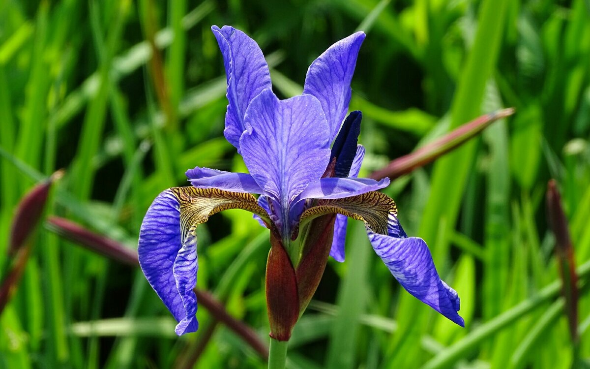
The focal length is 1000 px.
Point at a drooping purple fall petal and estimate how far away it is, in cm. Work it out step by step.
Location: (165, 259)
Edge pixels: (156, 197), (185, 331)
Apparent span = √((185 - 156)² + (331 - 197)²) = 137 px
Real span ≈ 3.2 cm
Distance = focal length × real span / apparent span = 1000 × 3.2 / 137 = 23.4 cm
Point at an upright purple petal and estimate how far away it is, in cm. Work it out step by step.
Location: (285, 145)
Edge pixels: (284, 100), (286, 225)
Apparent span = √((286 - 284)² + (225 - 100)²) = 125 px
Real span ≈ 3.0 cm
Distance = focal length × real span / apparent span = 1000 × 3.0 / 125 = 24.0 cm
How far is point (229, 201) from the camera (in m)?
0.25
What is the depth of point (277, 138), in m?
0.24
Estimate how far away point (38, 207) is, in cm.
34.2
